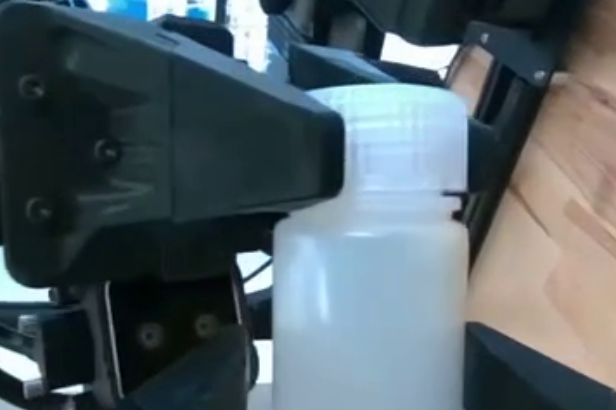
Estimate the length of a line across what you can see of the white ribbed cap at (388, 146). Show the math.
True span ~ 2.0 cm
Opposite edges: (388, 83), (388, 191)
Span in the image = 191 - 83 = 108 px
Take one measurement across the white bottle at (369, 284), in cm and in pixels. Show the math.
True span ~ 3.7 cm
Opposite edges: (274, 284), (466, 284)
Span in the image = 466 - 274 = 192 px
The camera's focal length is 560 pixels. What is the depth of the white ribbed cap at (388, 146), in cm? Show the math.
Depth = focal length * true span / span in the image = 560 * 2.0 / 108 = 10.4 cm
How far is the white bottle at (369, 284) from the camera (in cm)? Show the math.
Depth = focal length * true span / span in the image = 560 * 3.7 / 192 = 10.8 cm
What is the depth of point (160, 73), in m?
0.11
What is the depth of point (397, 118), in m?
0.10
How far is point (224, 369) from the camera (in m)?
0.08
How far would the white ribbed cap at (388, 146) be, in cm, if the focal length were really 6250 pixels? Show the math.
Depth = focal length * true span / span in the image = 6250 * 2.0 / 108 = 115.7 cm
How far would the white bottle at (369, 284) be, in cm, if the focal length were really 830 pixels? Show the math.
Depth = focal length * true span / span in the image = 830 * 3.7 / 192 = 16.0 cm
